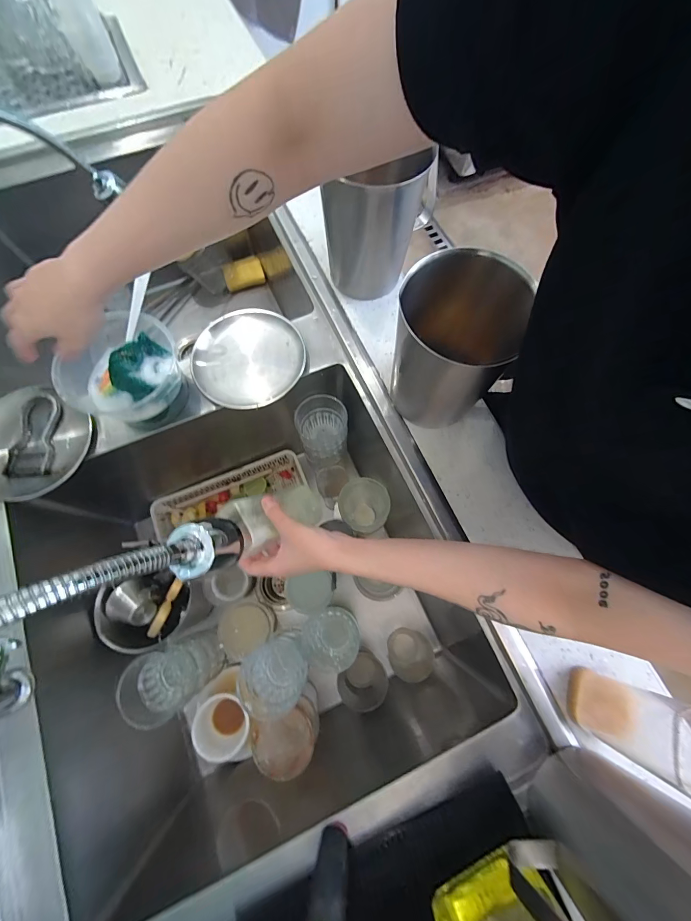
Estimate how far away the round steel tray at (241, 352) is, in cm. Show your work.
Edge pixels: (190, 360), (307, 360)
True span: about 17.5 cm
Span in pixels = 307 - 190 = 117 px
Focal length: about 340 px
Depth = focal length * true span / span in pixels = 340 * 17.5 / 117 = 50.9 cm
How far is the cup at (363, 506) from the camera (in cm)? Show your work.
Edge pixels: (363, 477), (363, 536)
True span: about 11.3 cm
Span in pixels = 536 - 477 = 59 px
Depth = focal length * true span / span in pixels = 340 * 11.3 / 59 = 65.1 cm
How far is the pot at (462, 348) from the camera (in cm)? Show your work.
Edge pixels: (454, 247), (454, 423)
True span: about 21.2 cm
Span in pixels = 423 - 247 = 176 px
Depth = focal length * true span / span in pixels = 340 * 21.2 / 176 = 41.0 cm
